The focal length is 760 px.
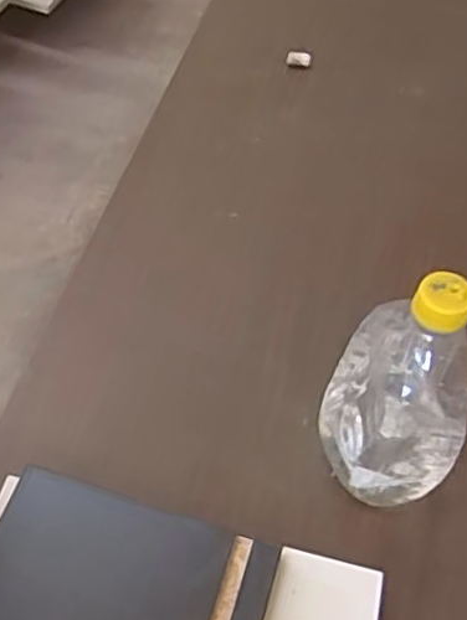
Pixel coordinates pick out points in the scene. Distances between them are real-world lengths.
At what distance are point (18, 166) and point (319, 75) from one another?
939mm

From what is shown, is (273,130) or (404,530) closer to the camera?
(404,530)

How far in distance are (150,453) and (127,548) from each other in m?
0.124

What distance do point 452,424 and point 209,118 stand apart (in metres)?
0.416

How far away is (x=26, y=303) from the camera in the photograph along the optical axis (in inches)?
54.77

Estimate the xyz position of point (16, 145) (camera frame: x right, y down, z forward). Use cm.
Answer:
(-46.7, -35.3, 165.1)

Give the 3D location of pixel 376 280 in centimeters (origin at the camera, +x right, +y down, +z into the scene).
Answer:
(12.1, -2.4, 64.7)

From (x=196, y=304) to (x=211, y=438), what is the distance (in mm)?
114

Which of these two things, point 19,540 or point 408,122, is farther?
point 408,122

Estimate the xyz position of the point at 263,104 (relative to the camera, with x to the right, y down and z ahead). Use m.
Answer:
(0.030, -0.205, 0.775)

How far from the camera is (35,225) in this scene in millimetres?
1516

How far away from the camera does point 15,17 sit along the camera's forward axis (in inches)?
76.36

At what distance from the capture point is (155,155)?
2.360 feet

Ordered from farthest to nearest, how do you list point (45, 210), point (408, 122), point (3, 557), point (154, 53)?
point (154, 53)
point (45, 210)
point (408, 122)
point (3, 557)

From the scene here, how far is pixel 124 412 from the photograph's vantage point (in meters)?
0.581

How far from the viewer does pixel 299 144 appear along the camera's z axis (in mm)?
752

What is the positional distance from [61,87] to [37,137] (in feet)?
0.506

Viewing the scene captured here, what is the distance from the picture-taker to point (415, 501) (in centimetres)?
53.2

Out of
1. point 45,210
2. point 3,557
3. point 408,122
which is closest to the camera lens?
point 3,557

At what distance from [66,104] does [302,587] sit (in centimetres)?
146.9

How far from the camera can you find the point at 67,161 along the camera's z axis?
161.6 centimetres

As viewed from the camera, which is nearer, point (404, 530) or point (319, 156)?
point (404, 530)

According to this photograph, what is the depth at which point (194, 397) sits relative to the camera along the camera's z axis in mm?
589
